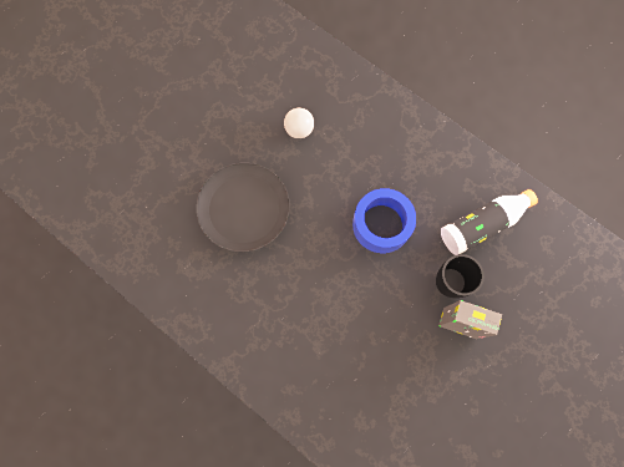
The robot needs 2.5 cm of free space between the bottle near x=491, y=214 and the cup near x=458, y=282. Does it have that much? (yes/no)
no

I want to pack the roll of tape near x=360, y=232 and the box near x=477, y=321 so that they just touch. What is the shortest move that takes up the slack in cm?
13.2 cm

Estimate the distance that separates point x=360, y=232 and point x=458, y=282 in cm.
20.1 cm

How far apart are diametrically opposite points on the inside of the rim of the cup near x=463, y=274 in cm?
6.2 cm

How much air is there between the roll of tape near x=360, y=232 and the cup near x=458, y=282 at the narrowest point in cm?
7.3 cm

